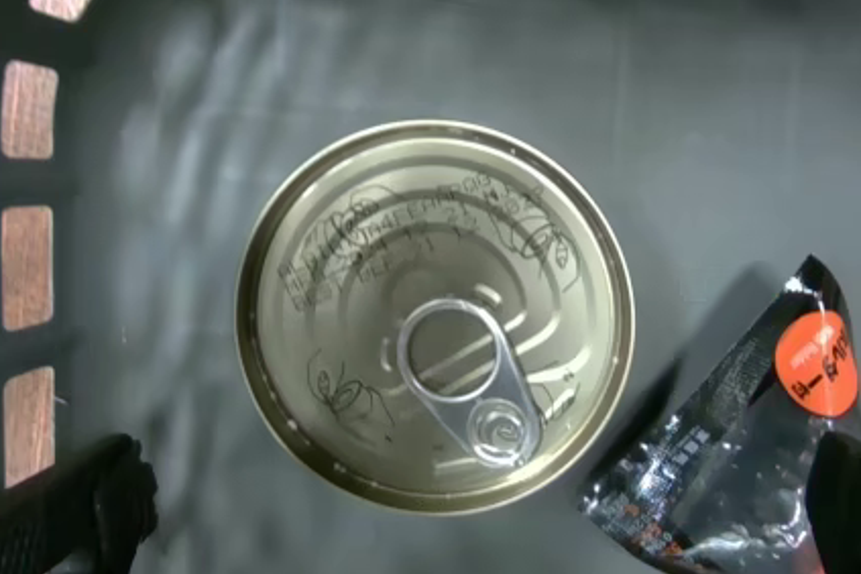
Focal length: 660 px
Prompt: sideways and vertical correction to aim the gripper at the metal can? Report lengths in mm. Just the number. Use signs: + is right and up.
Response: (-8, 4)

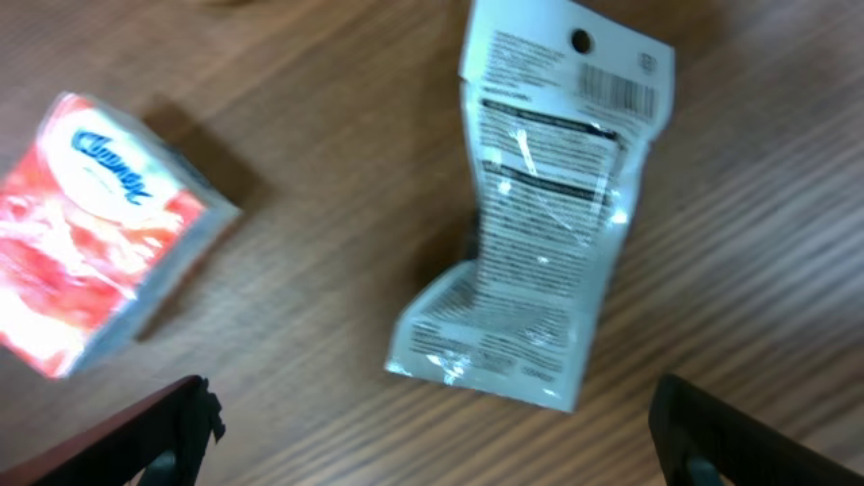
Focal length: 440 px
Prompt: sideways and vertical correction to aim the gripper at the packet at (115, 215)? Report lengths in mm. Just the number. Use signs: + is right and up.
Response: (-93, 24)

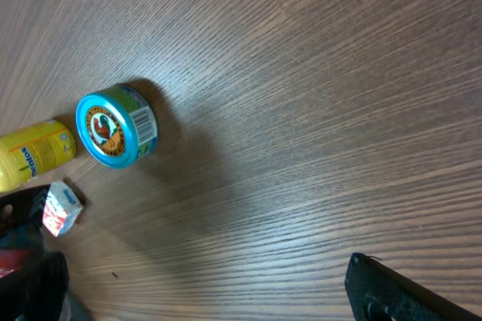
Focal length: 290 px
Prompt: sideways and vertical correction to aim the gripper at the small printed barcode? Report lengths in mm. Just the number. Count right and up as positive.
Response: (-58, 2)

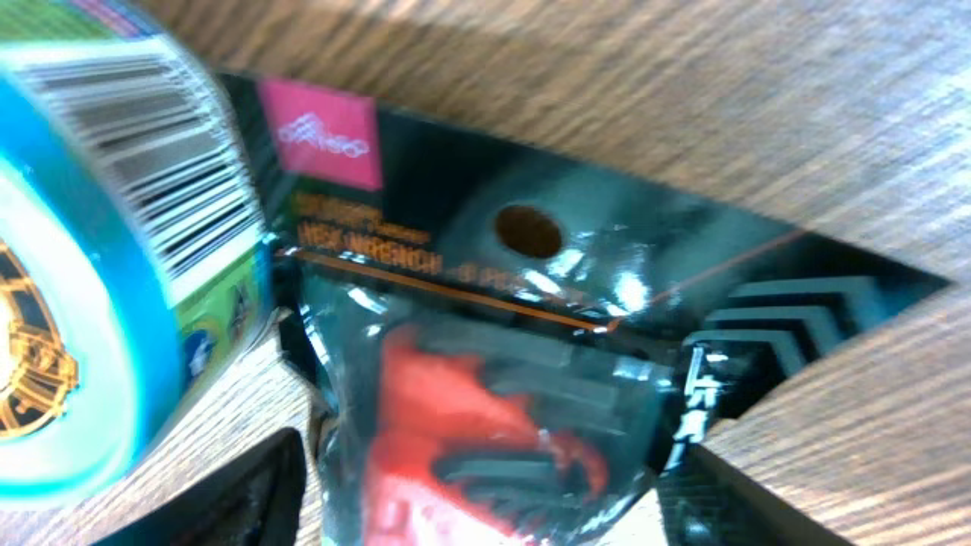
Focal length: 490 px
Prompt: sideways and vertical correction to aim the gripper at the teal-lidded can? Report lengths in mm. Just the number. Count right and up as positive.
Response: (-38, 49)

